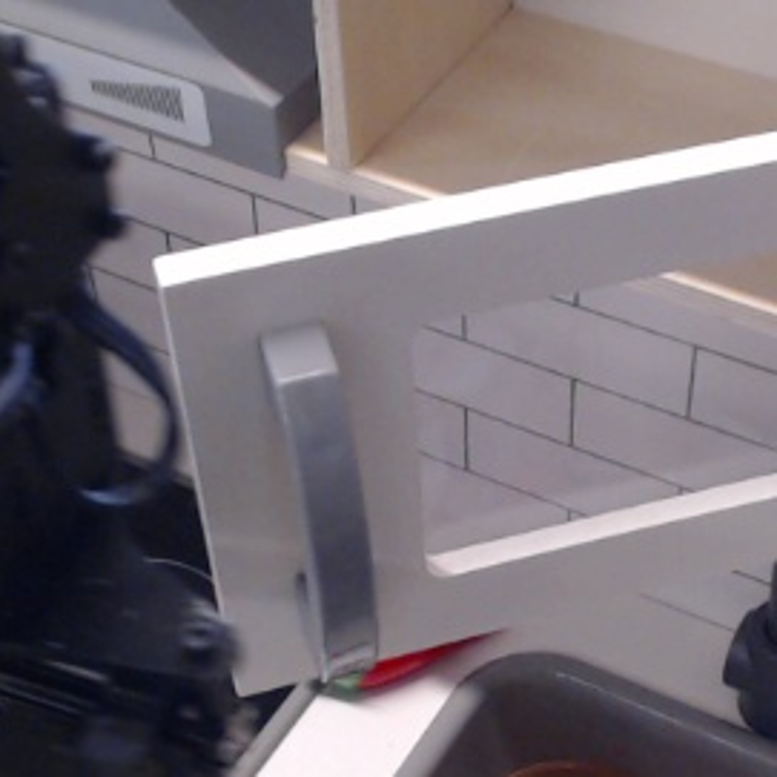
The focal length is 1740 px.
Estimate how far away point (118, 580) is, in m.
0.283
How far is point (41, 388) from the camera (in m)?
0.270
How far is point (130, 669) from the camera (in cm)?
27.2
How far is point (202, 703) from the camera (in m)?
0.281
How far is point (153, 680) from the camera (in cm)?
28.2
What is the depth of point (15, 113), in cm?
22.6
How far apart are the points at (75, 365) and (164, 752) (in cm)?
6.4
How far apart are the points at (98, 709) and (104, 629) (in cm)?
1.8
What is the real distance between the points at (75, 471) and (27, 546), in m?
0.016
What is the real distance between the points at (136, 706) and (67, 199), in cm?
8.5
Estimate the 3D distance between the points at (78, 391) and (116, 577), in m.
0.031
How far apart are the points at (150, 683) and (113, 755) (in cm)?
1.3
